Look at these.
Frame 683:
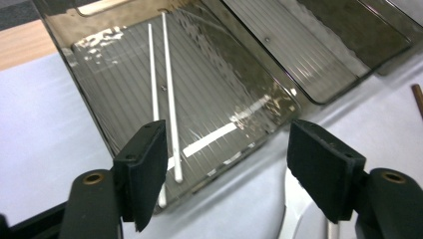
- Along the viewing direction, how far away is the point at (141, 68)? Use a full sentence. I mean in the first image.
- The camera depth at the point at (141, 68) is 11.2 inches.
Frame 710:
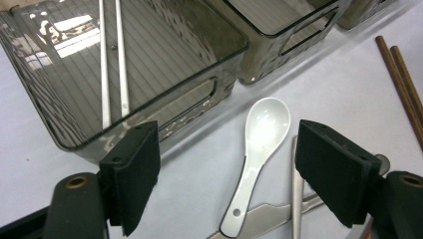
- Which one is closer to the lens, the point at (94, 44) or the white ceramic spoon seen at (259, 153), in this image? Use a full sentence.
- The point at (94, 44) and the white ceramic spoon seen at (259, 153) differ in depth, and the closer of them is the white ceramic spoon seen at (259, 153).
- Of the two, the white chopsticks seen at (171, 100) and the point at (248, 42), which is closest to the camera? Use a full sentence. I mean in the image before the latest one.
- Looking at the white chopsticks seen at (171, 100) and the point at (248, 42), the camera sits closer to the point at (248, 42).
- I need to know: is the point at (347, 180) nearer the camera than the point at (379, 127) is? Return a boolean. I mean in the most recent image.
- true
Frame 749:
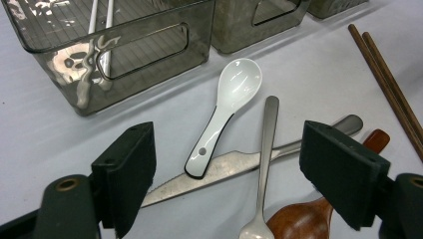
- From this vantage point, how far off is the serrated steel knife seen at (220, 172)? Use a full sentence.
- The serrated steel knife seen at (220, 172) has a depth from the camera of 6.9 inches.
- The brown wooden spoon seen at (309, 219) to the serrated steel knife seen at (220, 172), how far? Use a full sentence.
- The Euclidean distance from the brown wooden spoon seen at (309, 219) to the serrated steel knife seen at (220, 172) measures 2.8 inches.
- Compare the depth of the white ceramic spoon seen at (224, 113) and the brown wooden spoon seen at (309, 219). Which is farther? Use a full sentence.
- Of the white ceramic spoon seen at (224, 113) and the brown wooden spoon seen at (309, 219), the one sitting further away is the white ceramic spoon.
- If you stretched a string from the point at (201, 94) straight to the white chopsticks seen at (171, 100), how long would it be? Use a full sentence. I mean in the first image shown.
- Taking depth into account, the point at (201, 94) and the white chopsticks seen at (171, 100) are 1.5 inches apart.
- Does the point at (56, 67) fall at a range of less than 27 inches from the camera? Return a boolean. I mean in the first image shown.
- true
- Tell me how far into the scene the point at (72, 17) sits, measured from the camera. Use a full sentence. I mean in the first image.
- The camera sees the point at (72, 17) at a depth of 10.4 inches.
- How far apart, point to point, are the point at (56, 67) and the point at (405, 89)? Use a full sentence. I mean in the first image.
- Going straight from the point at (56, 67) to the point at (405, 89) covers 18.7 inches.
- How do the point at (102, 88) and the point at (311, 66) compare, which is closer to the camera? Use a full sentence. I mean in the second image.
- Measured from the camera, the closer of the point at (102, 88) and the point at (311, 66) is the point at (102, 88).
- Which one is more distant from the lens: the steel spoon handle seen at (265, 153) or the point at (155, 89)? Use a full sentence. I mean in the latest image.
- Comparing the point at (155, 89) and the steel spoon handle seen at (265, 153), the more distant object is the point at (155, 89).
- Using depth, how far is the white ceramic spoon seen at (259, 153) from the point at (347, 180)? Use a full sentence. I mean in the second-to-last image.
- Going straight from the white ceramic spoon seen at (259, 153) to the point at (347, 180) covers 5.2 inches.
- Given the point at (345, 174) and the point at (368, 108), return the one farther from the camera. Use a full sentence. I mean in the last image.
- Comparing the point at (368, 108) and the point at (345, 174), the more distant object is the point at (368, 108).
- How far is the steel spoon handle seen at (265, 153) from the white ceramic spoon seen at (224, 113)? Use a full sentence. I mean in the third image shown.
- The steel spoon handle seen at (265, 153) and the white ceramic spoon seen at (224, 113) are 2.0 inches apart.
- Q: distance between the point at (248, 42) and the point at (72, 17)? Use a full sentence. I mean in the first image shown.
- The estimated distance from the point at (72, 17) to the point at (248, 42) is 8.7 inches.
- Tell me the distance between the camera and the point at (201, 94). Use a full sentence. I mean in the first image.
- The image puts the point at (201, 94) at a depth of 10.7 inches.
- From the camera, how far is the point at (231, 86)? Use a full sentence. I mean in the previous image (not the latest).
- The point at (231, 86) is at a depth of 8.5 inches.
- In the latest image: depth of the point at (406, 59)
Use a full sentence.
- The point at (406, 59) is at a depth of 11.5 inches.
